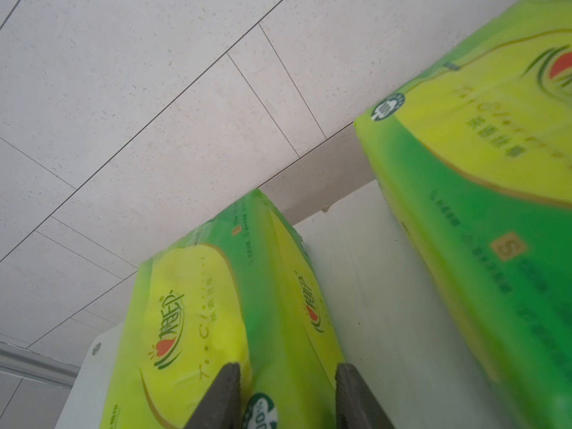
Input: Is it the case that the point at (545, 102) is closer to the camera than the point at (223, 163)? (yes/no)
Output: Yes
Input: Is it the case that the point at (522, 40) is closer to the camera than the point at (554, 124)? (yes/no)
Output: No
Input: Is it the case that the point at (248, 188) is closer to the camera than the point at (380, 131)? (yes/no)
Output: No
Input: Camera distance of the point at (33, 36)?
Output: 23.8 cm
